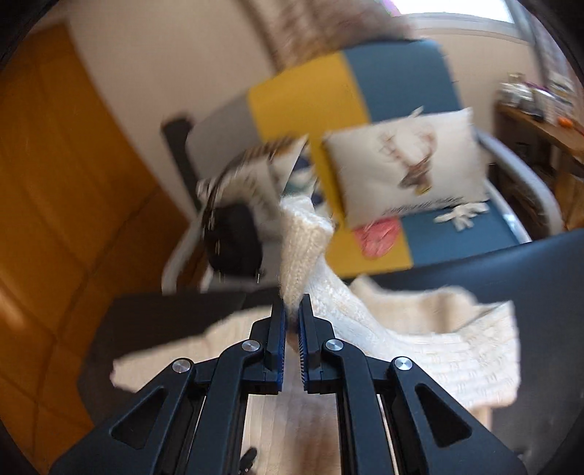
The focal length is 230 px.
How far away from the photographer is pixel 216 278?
87.6cm

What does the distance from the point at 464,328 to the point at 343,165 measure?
1.887ft

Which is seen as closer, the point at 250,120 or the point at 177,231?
the point at 250,120

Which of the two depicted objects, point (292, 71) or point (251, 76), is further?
point (251, 76)

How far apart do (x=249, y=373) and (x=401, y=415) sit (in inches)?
2.12

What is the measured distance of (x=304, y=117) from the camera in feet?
2.245

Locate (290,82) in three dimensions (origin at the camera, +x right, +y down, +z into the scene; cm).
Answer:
(0.8, -56.9, 64.5)

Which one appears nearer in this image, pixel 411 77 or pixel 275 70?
pixel 411 77

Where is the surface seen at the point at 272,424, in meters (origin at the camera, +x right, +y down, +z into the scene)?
(-0.021, 0.249, 0.235)

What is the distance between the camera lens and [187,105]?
936 mm

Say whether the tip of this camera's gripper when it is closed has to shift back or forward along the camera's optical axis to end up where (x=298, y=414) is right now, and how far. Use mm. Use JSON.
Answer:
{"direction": "forward", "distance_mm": 106}

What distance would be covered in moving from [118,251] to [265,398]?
1173mm

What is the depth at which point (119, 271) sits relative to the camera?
3.186 feet

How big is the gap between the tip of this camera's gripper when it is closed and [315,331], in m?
0.042

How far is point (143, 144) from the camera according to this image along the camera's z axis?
113.7 centimetres

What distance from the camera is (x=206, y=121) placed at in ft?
2.715

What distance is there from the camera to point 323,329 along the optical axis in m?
0.093

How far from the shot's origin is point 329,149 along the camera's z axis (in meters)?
0.675

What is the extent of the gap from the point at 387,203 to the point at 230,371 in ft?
2.204

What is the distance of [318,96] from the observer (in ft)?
2.081

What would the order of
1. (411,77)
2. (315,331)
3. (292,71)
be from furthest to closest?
(292,71)
(411,77)
(315,331)

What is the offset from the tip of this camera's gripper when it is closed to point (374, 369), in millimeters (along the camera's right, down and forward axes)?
(30, 9, -62)

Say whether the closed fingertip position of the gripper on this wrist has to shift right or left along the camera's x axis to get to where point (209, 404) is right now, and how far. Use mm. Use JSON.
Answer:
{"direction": "left", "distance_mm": 24}

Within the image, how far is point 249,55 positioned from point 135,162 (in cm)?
97.6

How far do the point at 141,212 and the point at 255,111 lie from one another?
3.143 ft

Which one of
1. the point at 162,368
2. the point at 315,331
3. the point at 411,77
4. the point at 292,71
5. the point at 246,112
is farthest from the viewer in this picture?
the point at 246,112

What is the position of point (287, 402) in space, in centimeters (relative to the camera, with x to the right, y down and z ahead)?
(0.0, 22.0, 25.4)
